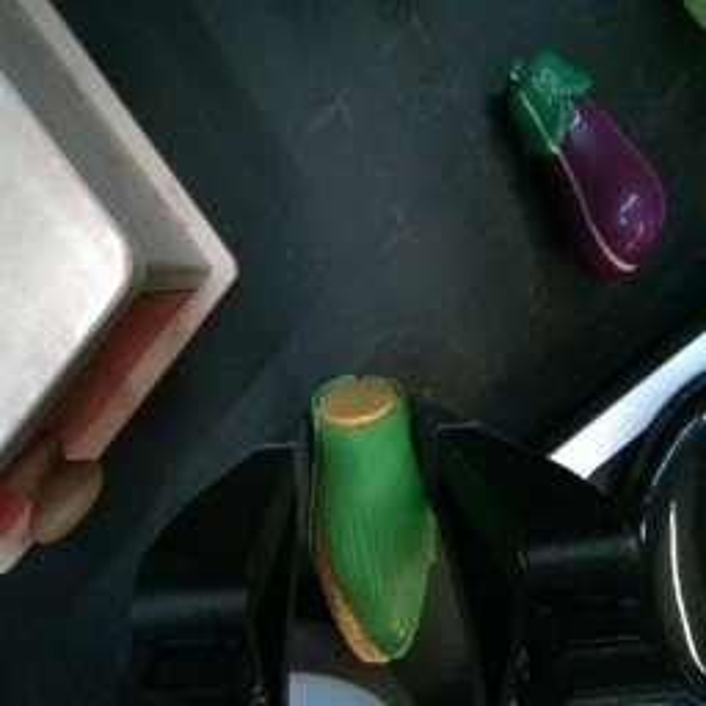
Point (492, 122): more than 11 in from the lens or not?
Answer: No
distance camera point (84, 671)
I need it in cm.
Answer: The depth is 20.1 cm.
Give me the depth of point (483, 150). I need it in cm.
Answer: 18.1 cm or so.
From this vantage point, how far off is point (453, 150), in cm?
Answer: That's 18.1 cm.
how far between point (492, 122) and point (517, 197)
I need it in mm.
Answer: approx 26 mm
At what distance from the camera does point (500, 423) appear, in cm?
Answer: Roughly 19.4 cm from the viewpoint.
